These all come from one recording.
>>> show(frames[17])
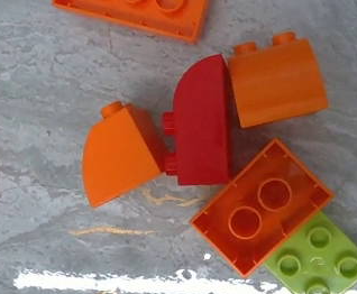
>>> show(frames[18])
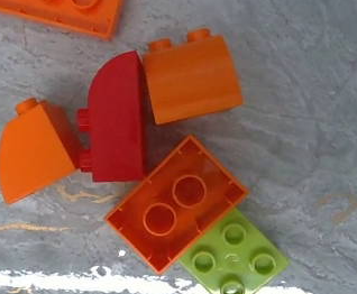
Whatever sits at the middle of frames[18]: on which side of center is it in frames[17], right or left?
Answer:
Right.
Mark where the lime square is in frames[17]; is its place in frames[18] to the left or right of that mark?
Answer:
Left.
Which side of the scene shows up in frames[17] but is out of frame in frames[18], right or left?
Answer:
Left.
